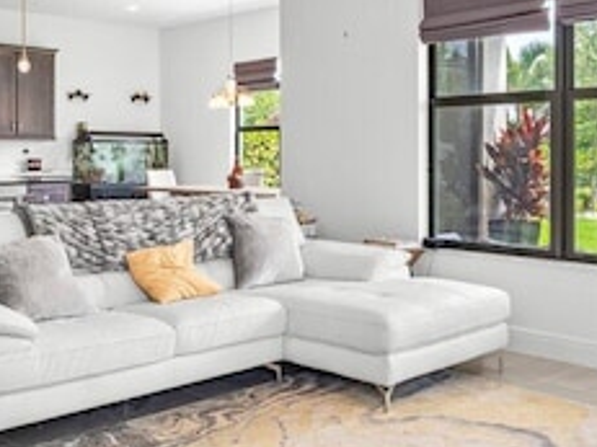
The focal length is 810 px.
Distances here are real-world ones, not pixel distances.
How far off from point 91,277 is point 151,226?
0.46 m

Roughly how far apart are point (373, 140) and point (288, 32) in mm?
1186

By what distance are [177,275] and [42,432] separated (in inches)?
41.1

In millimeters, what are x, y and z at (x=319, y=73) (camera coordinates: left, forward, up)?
(-153, 5879, 1120)

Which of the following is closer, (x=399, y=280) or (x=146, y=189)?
(x=399, y=280)

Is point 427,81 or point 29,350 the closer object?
point 29,350

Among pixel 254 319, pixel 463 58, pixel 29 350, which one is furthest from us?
pixel 463 58

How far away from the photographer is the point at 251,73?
10036mm

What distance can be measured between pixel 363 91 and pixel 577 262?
1863 millimetres

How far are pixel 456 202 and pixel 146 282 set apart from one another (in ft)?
7.10

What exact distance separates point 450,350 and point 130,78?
26.9ft

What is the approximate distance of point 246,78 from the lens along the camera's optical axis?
1011 cm

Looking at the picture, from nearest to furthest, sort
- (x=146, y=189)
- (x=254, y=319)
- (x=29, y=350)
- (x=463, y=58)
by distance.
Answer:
(x=29, y=350), (x=254, y=319), (x=463, y=58), (x=146, y=189)

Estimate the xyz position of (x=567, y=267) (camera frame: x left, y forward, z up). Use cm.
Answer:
(-154, 468, -23)

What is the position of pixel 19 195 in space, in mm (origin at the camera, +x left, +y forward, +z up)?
(2579, 7490, 286)

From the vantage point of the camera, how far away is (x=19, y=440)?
3514 millimetres

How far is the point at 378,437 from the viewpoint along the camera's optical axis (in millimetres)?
3533

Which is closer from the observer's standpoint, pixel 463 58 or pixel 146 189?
pixel 463 58

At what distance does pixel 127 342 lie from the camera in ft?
11.8

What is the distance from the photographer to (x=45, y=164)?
10490 millimetres

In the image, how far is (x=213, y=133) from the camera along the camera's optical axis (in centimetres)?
1077

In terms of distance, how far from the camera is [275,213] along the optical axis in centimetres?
504

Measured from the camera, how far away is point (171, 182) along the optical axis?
384 inches
